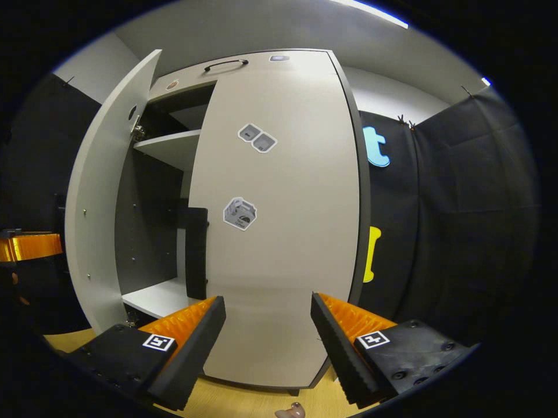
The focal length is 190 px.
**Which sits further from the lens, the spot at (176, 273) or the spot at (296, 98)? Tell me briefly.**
Probably the spot at (176, 273).

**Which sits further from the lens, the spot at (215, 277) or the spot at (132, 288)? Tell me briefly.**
Probably the spot at (132, 288).

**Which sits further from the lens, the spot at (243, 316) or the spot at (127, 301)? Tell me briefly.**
Probably the spot at (127, 301).

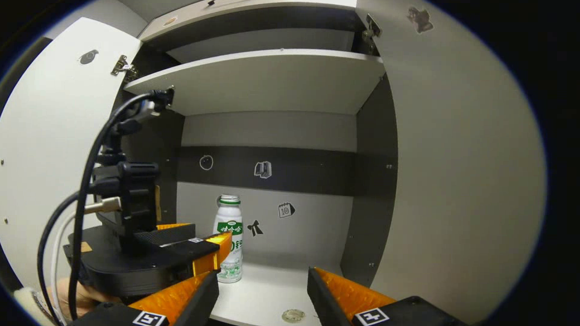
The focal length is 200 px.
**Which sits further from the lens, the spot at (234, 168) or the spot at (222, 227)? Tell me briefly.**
Probably the spot at (234, 168).

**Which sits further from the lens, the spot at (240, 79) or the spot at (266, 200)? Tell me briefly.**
Probably the spot at (266, 200).

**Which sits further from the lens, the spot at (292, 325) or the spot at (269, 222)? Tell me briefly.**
Probably the spot at (269, 222).

